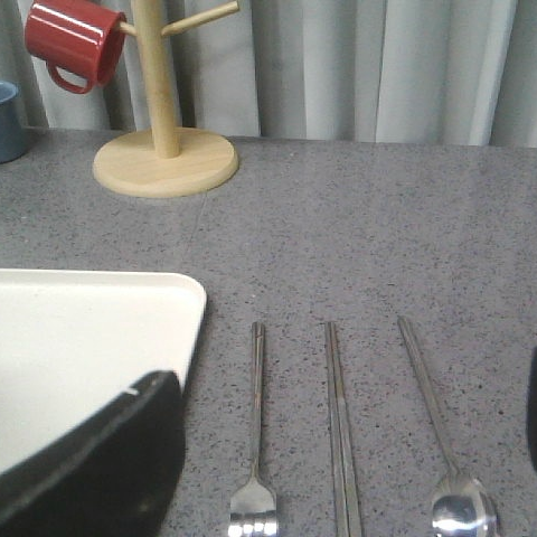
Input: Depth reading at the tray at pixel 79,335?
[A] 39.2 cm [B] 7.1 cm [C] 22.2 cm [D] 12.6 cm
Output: [A]
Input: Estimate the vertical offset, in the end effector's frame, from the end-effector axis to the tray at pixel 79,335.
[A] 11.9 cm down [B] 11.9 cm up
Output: [A]
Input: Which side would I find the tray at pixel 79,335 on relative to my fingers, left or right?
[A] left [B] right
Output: [A]
